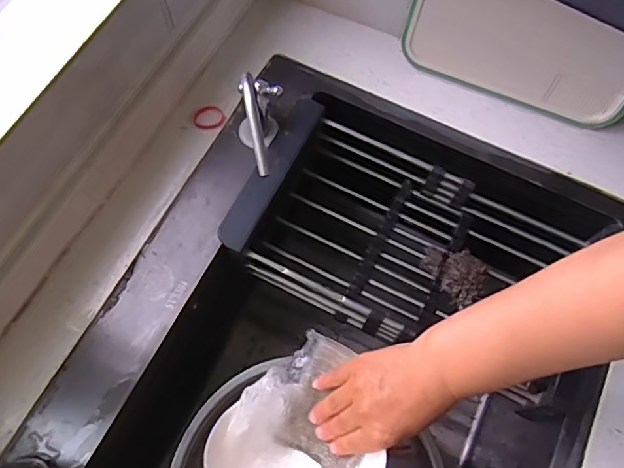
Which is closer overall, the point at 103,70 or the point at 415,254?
the point at 103,70

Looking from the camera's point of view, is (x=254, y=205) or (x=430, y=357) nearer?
(x=430, y=357)

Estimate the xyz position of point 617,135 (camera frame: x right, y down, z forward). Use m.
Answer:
(0.336, -0.108, 0.576)

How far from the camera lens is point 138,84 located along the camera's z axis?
0.546 m

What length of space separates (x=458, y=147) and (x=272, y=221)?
0.744ft

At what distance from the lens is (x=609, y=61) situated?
0.507m

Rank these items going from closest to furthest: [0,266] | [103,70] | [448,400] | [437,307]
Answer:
[448,400] < [0,266] < [103,70] < [437,307]

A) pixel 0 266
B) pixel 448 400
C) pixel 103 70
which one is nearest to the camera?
pixel 448 400

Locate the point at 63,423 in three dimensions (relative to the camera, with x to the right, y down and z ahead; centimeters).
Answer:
(-22.0, 16.7, 46.2)

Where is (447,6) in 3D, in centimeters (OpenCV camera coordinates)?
(13.6, -22.7, 52.3)

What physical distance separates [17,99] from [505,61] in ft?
1.587

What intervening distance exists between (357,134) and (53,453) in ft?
1.417

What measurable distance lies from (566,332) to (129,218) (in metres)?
0.409

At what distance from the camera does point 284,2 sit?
0.647 meters

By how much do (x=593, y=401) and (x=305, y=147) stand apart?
1.329 ft

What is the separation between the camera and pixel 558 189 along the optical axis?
0.560m

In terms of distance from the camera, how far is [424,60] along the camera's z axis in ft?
1.955

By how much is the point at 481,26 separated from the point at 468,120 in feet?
0.331

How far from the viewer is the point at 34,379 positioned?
47.3 centimetres

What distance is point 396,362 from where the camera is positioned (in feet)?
1.462

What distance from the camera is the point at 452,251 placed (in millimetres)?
606

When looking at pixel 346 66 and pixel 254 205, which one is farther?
pixel 346 66

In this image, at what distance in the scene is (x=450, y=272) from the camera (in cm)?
58.3
